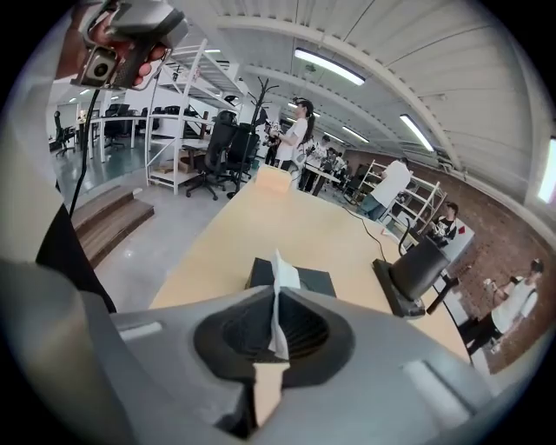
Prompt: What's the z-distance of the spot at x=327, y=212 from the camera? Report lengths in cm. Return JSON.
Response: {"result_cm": 61.8}

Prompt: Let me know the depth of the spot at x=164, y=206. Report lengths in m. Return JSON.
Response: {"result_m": 1.271}

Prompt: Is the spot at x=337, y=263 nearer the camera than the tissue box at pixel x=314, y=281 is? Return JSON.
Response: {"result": false}

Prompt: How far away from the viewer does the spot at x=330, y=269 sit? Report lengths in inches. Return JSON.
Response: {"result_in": 11.6}

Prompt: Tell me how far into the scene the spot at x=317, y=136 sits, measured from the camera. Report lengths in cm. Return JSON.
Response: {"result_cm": 482.6}

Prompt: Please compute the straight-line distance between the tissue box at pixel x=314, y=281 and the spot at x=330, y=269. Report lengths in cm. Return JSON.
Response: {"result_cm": 16.1}

